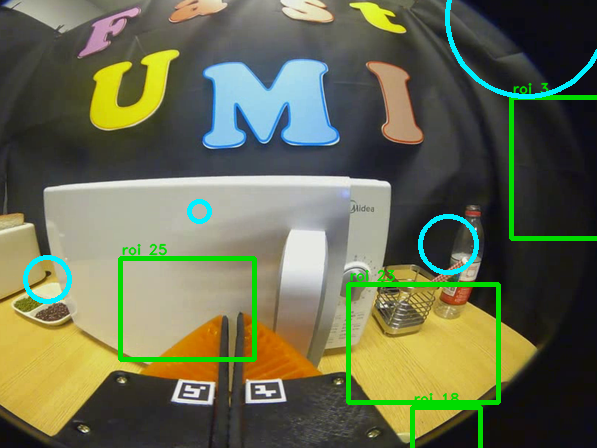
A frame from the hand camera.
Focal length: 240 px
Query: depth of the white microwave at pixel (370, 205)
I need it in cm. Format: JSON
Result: {"value_cm": 23.6}
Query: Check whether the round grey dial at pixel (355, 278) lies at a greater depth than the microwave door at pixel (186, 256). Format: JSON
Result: {"value": true}
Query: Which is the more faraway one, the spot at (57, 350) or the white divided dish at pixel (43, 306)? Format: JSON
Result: {"value": "white divided dish at pixel (43, 306)"}
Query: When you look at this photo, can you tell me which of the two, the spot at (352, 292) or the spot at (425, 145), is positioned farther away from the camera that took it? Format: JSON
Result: {"value": "spot at (425, 145)"}
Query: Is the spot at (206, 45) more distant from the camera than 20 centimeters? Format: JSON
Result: {"value": true}
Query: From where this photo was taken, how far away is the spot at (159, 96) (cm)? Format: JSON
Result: {"value_cm": 48.5}
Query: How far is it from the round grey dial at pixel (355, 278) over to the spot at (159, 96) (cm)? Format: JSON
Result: {"value_cm": 67.2}
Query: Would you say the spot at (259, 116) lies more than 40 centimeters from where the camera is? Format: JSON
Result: {"value": true}
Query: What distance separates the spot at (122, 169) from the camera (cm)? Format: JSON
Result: {"value_cm": 50.4}
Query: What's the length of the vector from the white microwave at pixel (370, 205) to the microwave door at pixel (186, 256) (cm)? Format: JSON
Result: {"value_cm": 17.9}
